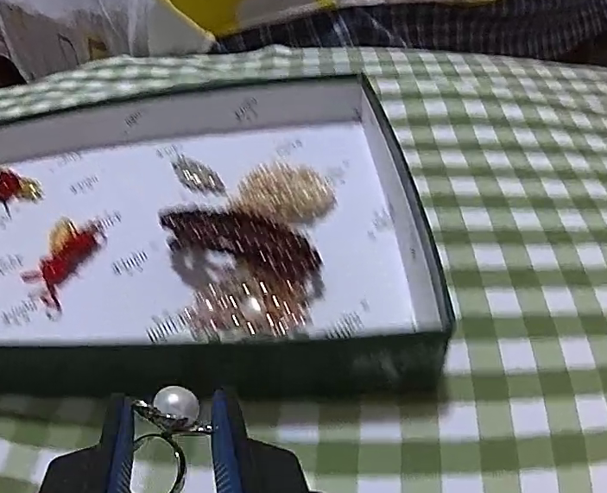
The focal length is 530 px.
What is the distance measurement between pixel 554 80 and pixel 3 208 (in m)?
0.46

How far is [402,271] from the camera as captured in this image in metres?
0.23

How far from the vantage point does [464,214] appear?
25.9 cm

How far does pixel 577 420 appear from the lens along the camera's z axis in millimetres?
168

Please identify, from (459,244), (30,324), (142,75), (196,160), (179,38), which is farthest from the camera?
(179,38)

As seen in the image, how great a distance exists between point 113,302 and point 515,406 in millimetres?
171

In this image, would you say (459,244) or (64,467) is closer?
(64,467)

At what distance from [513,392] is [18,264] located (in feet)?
0.78

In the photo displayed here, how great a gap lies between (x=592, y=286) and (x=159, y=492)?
201mm

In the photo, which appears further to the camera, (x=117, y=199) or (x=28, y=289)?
(x=117, y=199)

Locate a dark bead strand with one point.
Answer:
(242,233)

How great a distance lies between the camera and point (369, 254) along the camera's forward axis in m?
0.24

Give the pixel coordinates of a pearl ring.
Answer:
(174, 414)

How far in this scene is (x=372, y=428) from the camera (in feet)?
0.56

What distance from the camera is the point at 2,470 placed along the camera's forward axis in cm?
15.6

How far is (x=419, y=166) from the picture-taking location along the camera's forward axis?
0.29m

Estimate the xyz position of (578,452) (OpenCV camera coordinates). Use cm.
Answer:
(10.1, 6.7, 15.8)

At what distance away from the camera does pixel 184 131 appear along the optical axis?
12.93 inches

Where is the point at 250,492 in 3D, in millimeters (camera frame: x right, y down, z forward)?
(-7, 40, 80)

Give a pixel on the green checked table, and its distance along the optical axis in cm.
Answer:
(574, 466), 15.4 cm
